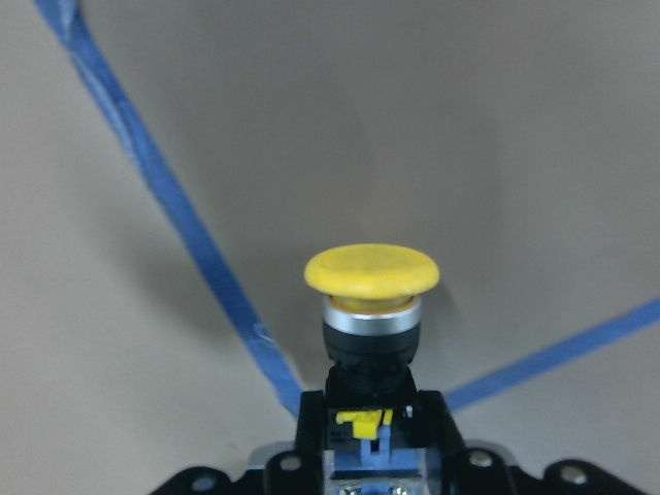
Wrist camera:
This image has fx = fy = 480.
estimated depth of the yellow mushroom-capped push-button located at (370, 270):
0.138 m
sensor-to-spot at pixel (321, 269) distance:
0.141 m
the spot at pixel (402, 315) observed depth:
0.138 m
the spot at pixel (402, 315) / the yellow mushroom-capped push-button located at (370, 270) distance:
0.016 m
the spot at pixel (447, 321) distance from viewpoint:
0.200 m
depth of the spot at pixel (390, 53):
0.168 m
closer one (the spot at pixel (487, 84), the spot at pixel (205, 429)):
The spot at pixel (487, 84)
